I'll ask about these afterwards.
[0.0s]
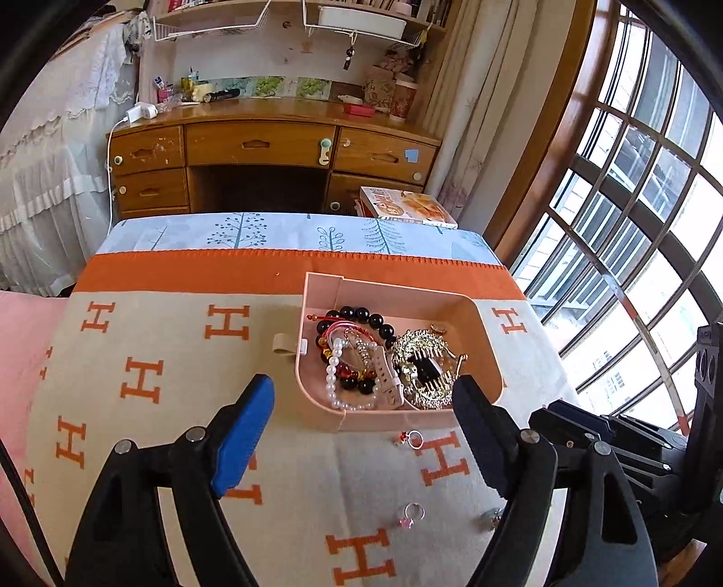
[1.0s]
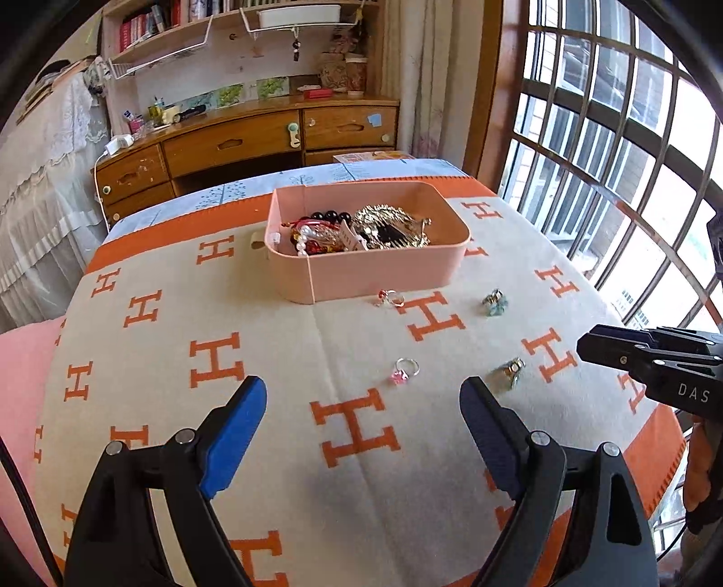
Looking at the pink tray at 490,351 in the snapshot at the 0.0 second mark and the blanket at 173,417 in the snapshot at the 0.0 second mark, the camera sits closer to the blanket.
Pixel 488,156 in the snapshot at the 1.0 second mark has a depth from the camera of 707 mm.
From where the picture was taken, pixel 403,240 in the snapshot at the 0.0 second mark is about 412 mm away.
